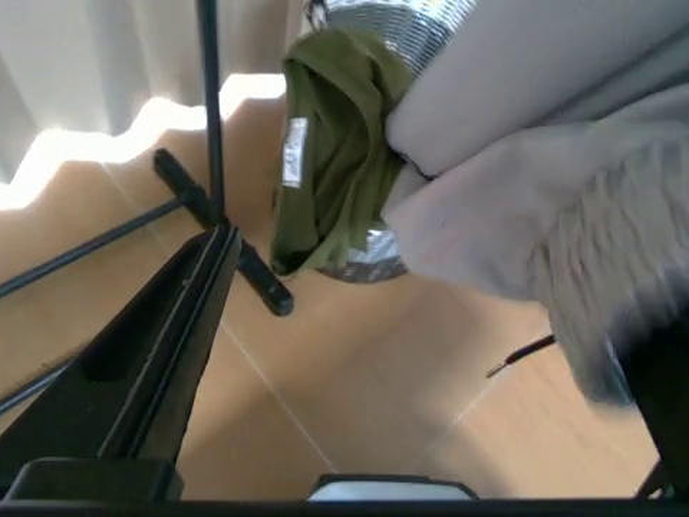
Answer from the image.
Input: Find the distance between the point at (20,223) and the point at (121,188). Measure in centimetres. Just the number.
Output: 16.3
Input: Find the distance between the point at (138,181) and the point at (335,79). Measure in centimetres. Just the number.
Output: 61.7
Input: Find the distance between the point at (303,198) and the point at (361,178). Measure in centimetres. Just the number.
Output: 5.8
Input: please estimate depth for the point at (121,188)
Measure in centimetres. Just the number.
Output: 86.0
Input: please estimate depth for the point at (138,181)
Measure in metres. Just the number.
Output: 0.873
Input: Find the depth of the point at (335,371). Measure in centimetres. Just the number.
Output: 77.1
